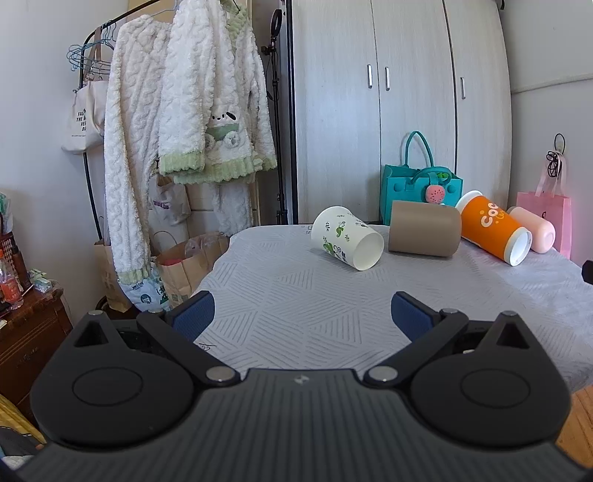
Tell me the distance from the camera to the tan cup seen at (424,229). 34.9 cm
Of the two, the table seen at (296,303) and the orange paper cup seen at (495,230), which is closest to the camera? The table
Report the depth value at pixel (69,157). 89.5 cm
